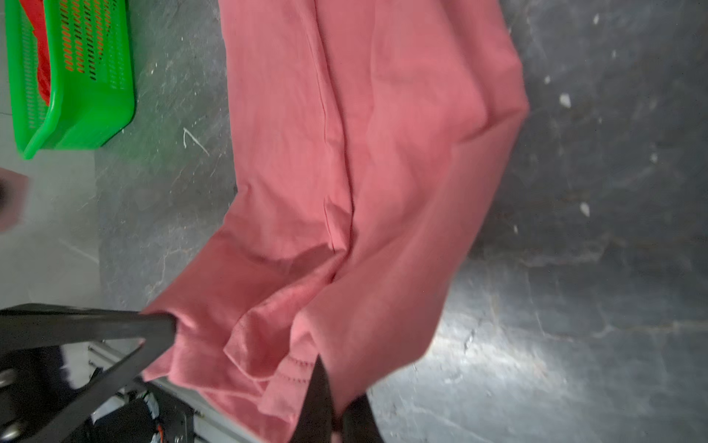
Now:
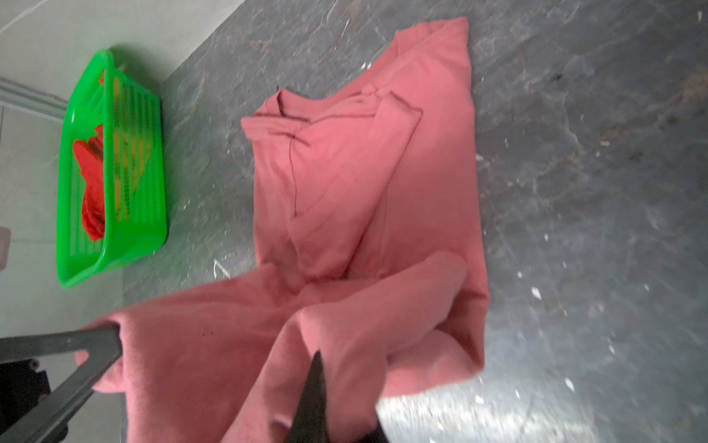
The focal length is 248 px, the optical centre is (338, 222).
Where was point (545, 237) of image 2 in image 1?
[595, 20]
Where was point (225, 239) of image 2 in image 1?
[195, 101]
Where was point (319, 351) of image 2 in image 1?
moved
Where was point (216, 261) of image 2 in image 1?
[185, 129]
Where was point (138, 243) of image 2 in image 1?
[98, 107]
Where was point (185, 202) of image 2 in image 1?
[153, 66]
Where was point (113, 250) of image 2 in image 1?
[66, 104]
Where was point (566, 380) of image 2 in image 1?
[582, 205]
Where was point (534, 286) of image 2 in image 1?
[564, 91]
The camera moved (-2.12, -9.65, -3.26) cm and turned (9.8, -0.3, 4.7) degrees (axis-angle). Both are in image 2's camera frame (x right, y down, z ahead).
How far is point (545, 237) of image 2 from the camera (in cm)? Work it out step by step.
Same point in image 1: (595, 20)
Lens distortion: small, but non-square pixels can throw off triangulation
Estimated depth ≈ 17.8 cm
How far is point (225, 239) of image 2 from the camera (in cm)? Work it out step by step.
Same point in image 1: (195, 101)
Lens distortion: small, but non-square pixels can throw off triangulation
Estimated depth ≈ 36.7 cm
